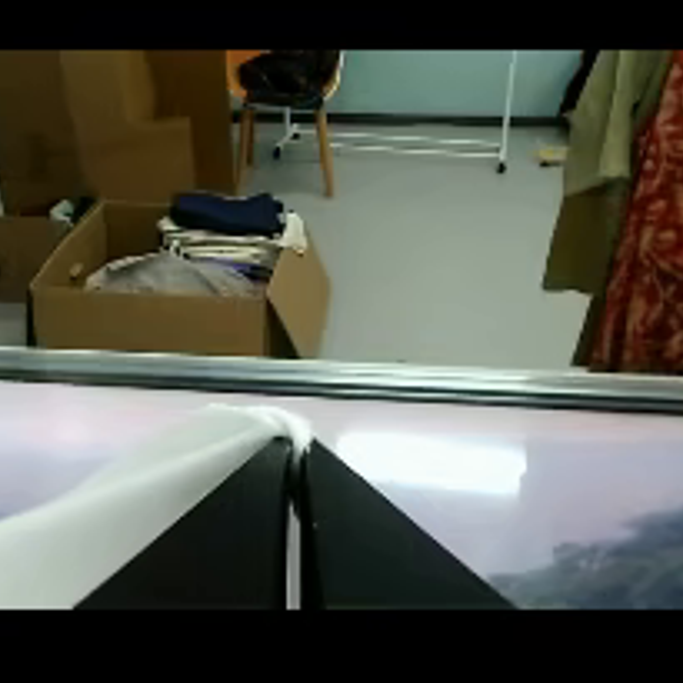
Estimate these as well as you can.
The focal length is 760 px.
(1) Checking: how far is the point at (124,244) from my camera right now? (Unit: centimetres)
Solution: Estimated at 325.3cm.
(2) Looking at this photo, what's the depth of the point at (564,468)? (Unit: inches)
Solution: The point at (564,468) sits about 35.0in away.
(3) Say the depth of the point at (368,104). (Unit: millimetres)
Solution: Roughly 5359mm.
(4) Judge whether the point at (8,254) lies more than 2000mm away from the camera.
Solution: Yes
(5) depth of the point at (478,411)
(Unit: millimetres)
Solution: Close to 990mm.
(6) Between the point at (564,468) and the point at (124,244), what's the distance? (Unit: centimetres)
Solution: About 270.5cm.
